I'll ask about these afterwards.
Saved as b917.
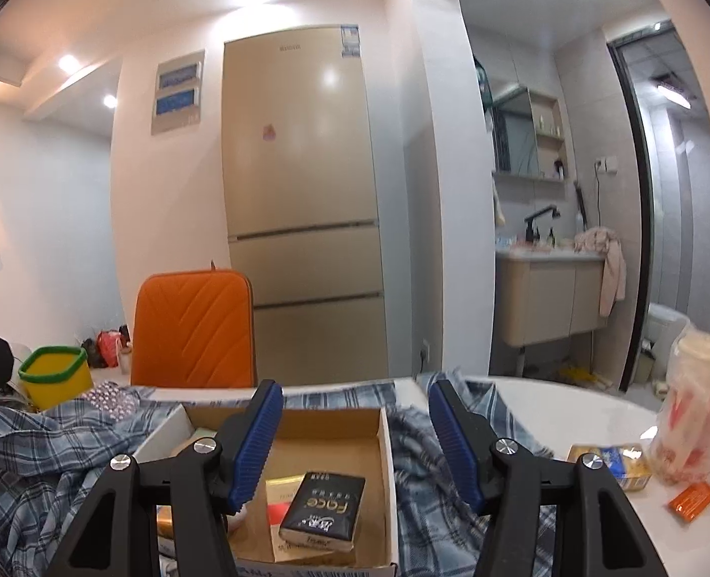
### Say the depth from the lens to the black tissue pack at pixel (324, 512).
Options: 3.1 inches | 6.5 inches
6.5 inches

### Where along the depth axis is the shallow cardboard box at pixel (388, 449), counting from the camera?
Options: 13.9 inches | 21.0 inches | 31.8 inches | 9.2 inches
9.2 inches

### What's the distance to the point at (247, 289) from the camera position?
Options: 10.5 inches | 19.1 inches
19.1 inches

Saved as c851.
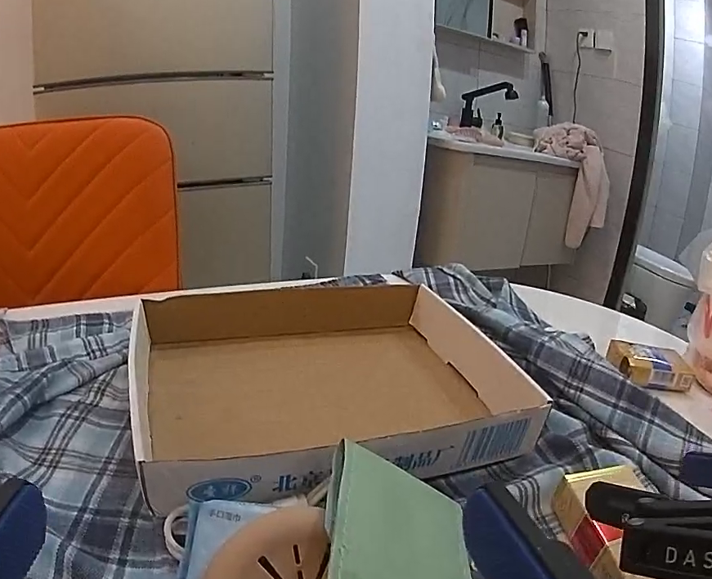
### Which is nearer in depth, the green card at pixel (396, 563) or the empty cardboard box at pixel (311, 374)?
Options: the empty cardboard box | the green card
the green card

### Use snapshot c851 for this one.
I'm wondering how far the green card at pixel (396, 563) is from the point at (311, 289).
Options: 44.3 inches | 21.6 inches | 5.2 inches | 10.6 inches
10.6 inches

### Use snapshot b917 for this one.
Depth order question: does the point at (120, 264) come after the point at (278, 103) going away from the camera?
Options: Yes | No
Yes

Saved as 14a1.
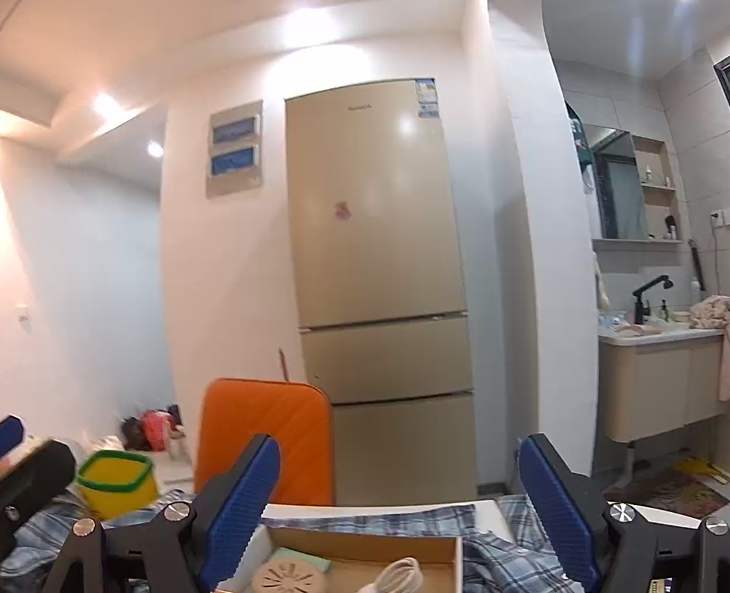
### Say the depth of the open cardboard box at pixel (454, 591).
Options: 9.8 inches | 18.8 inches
9.8 inches

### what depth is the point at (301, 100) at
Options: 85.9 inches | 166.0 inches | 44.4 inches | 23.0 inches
44.4 inches

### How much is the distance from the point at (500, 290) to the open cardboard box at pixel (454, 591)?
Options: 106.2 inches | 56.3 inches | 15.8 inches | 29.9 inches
56.3 inches

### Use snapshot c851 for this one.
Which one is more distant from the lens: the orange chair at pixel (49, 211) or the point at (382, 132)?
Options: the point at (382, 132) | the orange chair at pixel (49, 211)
the point at (382, 132)

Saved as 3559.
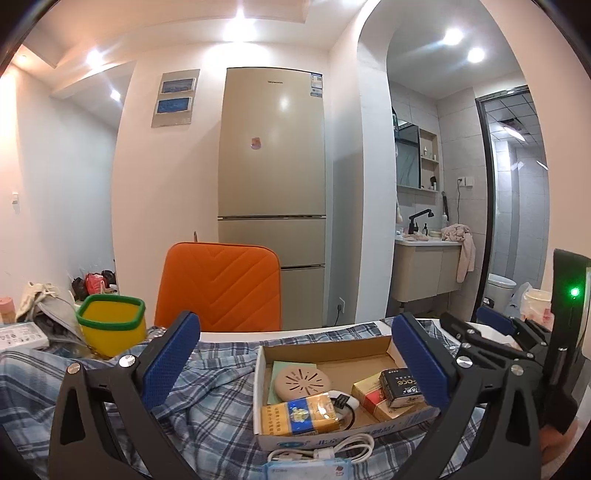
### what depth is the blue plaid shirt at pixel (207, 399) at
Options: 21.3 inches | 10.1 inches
10.1 inches

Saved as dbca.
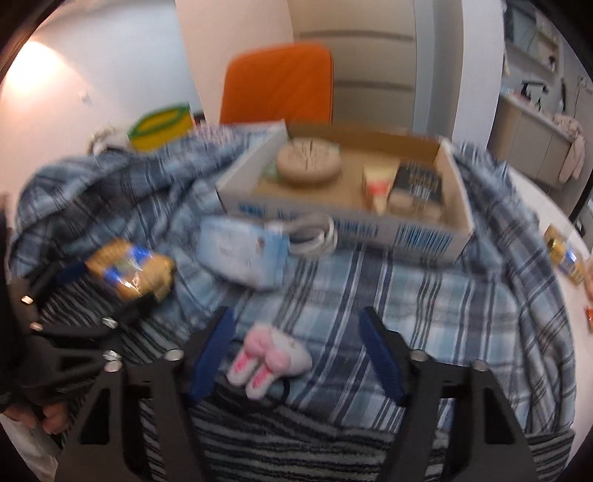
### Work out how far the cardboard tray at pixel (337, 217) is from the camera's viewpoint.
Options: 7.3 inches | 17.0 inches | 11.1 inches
7.3 inches

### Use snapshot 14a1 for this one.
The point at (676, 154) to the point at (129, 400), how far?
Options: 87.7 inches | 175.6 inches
175.6 inches

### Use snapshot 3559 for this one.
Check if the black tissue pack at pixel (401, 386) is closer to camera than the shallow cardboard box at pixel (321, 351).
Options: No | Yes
Yes

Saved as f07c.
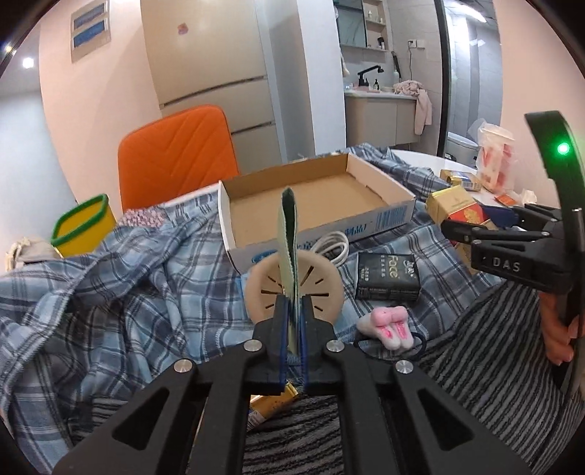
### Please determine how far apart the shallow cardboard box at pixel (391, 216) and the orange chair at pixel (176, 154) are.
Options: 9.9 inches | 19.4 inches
19.4 inches

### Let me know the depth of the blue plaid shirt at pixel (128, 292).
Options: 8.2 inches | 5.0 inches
8.2 inches

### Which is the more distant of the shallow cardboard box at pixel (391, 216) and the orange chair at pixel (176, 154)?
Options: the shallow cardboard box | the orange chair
the orange chair

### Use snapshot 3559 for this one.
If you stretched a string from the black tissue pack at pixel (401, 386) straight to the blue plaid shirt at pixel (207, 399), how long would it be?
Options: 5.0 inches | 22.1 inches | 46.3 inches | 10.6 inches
10.6 inches

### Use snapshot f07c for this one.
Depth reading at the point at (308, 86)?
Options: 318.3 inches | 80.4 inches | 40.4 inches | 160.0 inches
40.4 inches

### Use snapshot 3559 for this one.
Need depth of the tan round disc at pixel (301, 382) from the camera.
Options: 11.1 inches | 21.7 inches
11.1 inches

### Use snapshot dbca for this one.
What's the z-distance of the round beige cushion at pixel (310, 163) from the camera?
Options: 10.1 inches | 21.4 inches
10.1 inches

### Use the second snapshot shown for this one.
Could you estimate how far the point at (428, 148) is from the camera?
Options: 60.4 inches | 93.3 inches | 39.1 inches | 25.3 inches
60.4 inches

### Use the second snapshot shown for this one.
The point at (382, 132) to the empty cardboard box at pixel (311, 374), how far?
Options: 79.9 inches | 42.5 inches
42.5 inches

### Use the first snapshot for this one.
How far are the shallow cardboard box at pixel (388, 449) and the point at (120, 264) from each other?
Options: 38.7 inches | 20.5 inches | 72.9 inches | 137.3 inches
72.9 inches

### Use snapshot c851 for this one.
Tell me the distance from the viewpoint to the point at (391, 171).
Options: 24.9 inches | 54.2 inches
54.2 inches

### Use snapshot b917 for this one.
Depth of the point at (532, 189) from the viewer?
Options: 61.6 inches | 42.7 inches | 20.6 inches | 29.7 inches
61.6 inches

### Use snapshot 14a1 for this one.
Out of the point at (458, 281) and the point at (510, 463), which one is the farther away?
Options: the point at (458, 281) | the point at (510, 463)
the point at (510, 463)

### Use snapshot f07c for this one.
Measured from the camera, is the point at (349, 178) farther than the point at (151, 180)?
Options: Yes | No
No

